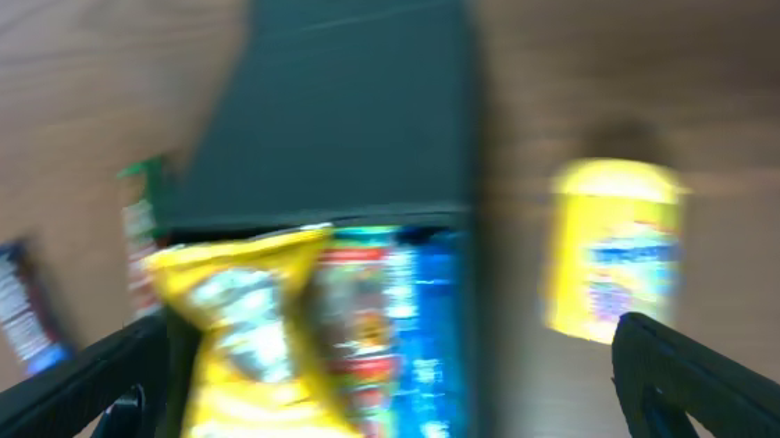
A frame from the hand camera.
<question>how much to nudge the hand left or right for the yellow snack bag at pixel (232, 282)
[A] right by 3.6 inches [B] left by 3.6 inches</question>
<answer>B</answer>
<question>What forward distance along the approach axis separates the fingertips from the yellow snack bag at pixel (232, 282)?
[A] 1.4 inches [B] 11.9 inches [C] 2.9 inches [D] 5.8 inches</question>
<answer>D</answer>
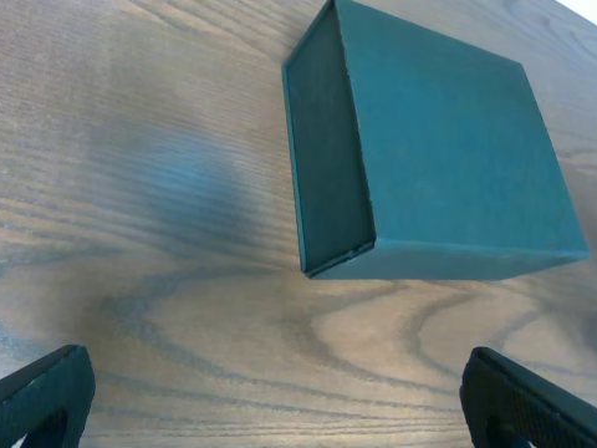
<question>how much to nudge the hand left or right for the dark teal-green matte box at pixel (433, 197)
[A] left by 3.9 inches [B] right by 3.9 inches</question>
<answer>B</answer>
<question>What forward distance along the approach axis separates the fingertips from the dark teal-green matte box at pixel (433, 197)?
[A] 6.3 inches [B] 2.9 inches</question>
<answer>A</answer>
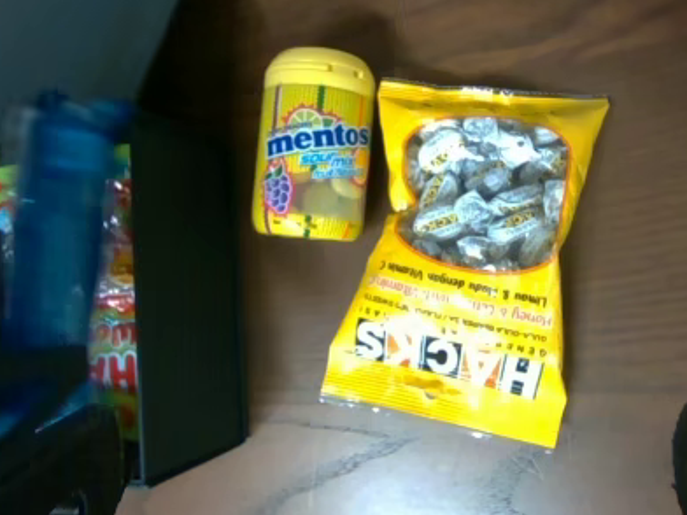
<question>how much to nudge the hand left or right for the yellow snack bag at pixel (447, 345)
[A] left by 1.0 inches [B] right by 1.0 inches</question>
<answer>B</answer>
<question>What forward distance along the approach axis separates the fingertips from the yellow snack bag at pixel (447, 345)?
[A] 5.7 inches [B] 2.7 inches</question>
<answer>A</answer>
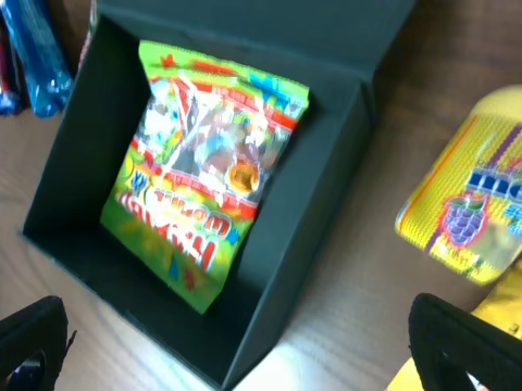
<question>how much to nudge the hand left or right for the yellow snack bag at pixel (502, 177)
[A] right by 4.9 inches [B] left by 4.9 inches</question>
<answer>A</answer>
<question>What forward distance along the approach axis separates the fingertips from the dark teal-green matte box at pixel (317, 43)?
[A] 9.8 inches [B] 5.1 inches [C] 2.6 inches [D] 1.4 inches</question>
<answer>B</answer>
